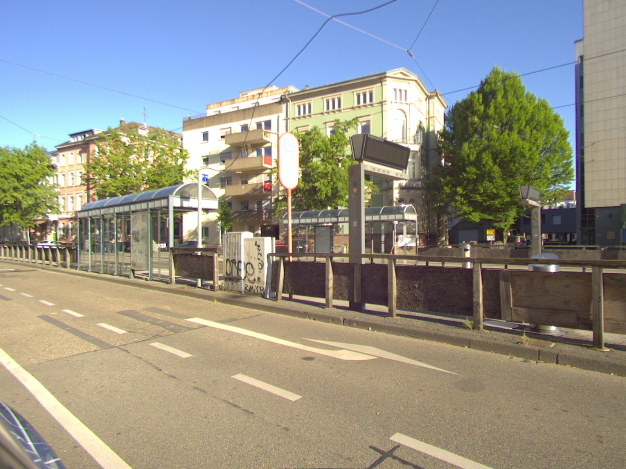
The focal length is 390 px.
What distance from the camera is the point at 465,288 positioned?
5612 millimetres

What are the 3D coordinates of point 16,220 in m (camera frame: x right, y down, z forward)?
(-41.42, -1.86, 56.46)

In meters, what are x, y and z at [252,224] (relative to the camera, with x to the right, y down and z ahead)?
(-6.59, -1.10, 42.94)

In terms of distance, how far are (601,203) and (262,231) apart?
33490mm

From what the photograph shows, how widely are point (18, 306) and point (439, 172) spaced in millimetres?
29560

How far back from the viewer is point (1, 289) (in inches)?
494

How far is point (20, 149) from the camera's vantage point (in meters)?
58.3

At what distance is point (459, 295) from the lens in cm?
563

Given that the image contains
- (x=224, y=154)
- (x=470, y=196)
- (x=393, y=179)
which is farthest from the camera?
(x=224, y=154)

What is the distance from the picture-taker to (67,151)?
6152 cm

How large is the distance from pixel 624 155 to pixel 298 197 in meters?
27.1

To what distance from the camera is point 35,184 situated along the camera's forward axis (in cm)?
5675

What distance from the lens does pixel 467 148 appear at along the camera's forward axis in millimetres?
29828

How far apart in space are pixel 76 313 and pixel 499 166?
32.7 metres

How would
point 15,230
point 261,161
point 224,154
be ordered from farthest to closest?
1. point 15,230
2. point 224,154
3. point 261,161

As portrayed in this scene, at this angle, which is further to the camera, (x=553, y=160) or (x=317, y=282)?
(x=553, y=160)

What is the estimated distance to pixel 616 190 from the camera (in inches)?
1230

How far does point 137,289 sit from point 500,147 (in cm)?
2611

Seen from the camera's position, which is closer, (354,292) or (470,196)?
(354,292)

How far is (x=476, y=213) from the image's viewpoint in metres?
29.2

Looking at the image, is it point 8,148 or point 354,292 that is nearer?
point 354,292

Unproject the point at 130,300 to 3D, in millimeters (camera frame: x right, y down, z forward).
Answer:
(-4377, 1542, 9614)

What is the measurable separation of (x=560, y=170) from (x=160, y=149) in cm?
3910
